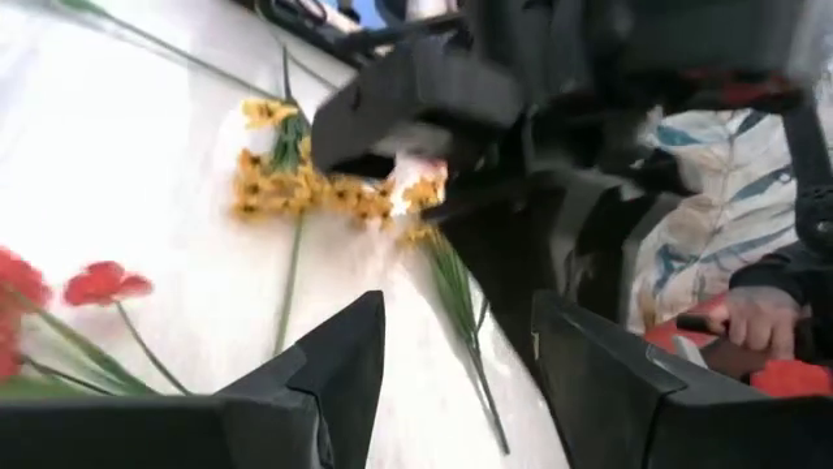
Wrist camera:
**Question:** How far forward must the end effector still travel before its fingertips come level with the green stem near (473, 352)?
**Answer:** I'd say 29.2 cm.

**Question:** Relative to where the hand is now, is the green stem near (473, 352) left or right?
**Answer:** That's right.

